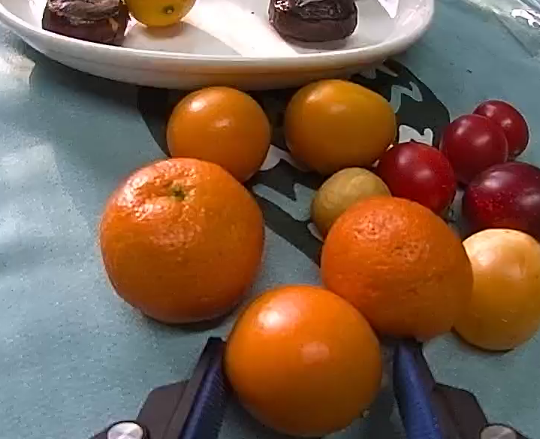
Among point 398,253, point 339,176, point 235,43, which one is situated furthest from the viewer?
point 235,43

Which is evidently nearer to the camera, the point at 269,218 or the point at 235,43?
the point at 269,218

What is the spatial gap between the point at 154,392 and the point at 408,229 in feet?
0.243

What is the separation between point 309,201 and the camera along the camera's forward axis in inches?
6.68

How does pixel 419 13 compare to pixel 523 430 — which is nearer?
pixel 523 430

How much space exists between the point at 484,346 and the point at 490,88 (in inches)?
6.85

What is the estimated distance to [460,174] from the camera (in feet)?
0.593

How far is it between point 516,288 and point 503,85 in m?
0.178

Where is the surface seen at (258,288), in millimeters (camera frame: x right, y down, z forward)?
(-4, 21, 143)

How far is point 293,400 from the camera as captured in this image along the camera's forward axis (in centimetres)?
9.7

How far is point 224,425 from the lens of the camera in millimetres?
114

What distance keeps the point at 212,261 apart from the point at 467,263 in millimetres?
70

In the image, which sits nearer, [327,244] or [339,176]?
[327,244]

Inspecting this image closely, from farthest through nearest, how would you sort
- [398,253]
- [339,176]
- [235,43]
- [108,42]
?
[235,43]
[108,42]
[339,176]
[398,253]

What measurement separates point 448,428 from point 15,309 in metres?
0.122

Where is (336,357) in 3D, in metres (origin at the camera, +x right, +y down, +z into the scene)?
(0.014, 0.031, 0.099)

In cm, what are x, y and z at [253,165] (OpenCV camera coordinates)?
(-0.6, -1.8, 15.6)

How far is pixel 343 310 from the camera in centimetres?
10.7

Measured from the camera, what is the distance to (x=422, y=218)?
119 millimetres

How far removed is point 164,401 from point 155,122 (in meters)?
0.120

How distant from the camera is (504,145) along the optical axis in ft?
0.587

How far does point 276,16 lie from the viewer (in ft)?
0.707

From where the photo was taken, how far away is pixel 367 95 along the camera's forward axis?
163mm
